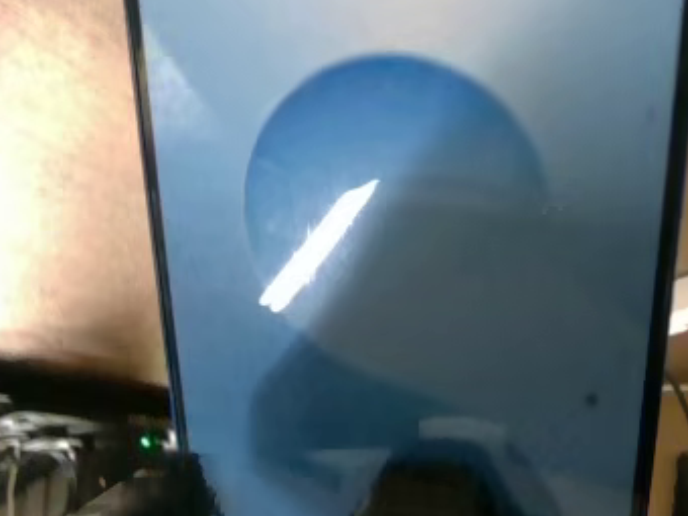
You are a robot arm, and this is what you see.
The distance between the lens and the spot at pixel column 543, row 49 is 3.1 inches.
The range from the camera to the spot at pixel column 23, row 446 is 19.5 inches.
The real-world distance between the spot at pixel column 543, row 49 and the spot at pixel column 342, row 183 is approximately 1.2 inches.
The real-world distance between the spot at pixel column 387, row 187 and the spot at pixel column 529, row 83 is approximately 0.9 inches.
